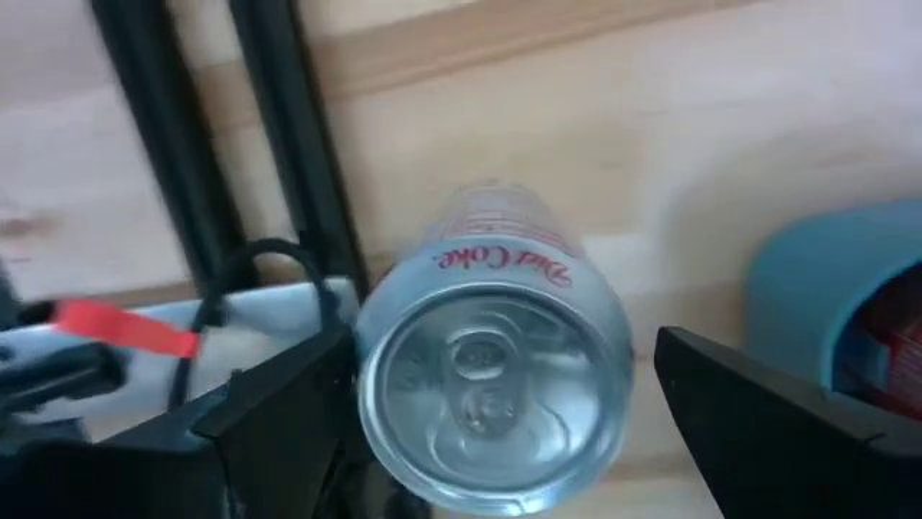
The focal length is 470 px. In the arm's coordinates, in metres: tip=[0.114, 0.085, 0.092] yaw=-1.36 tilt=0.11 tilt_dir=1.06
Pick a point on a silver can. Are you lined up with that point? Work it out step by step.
Silver can: pixel (490, 381)
Spot straight below the gripper: (508, 346)
Offset right in the image ≈ -0.004 m
Offset up in the image ≈ -0.002 m
Image right, in the arm's axes = (cos(yaw), sin(yaw)) = (cos(-1.36), sin(-1.36)) = (0.209, -0.978)
Image up, in the arm's axes = (-sin(yaw), cos(yaw)) = (0.978, 0.209)
Move = offset right × image right + offset up × image up = -0.004 × (0.209, -0.978) + (-0.002) × (0.978, 0.209) = (-0.003, 0.003) m
Goal = tip + move = (0.114, 0.085) + (-0.003, 0.003) = (0.111, 0.088) m
Length of the move = √((-0.003)² + 0.003²) = 0.004 m
Lined up (within 0.02 m)? 0.004 < 0.02, so yes
